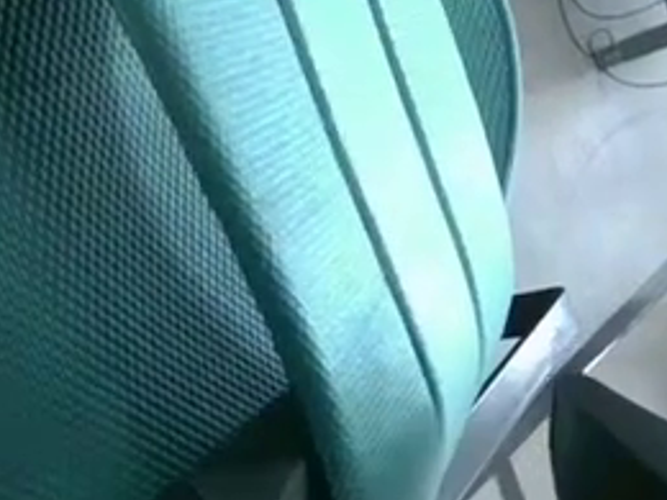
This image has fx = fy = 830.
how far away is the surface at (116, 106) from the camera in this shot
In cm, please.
Roughly 12.0 centimeters.

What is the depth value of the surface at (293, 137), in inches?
About 3.7 inches.

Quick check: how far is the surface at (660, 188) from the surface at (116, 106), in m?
Roughly 3.076 meters.

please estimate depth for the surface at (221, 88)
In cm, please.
I'd estimate 8.6 centimeters.

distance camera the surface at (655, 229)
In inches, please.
Estimated at 112.2 inches.

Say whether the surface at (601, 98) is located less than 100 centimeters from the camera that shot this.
No

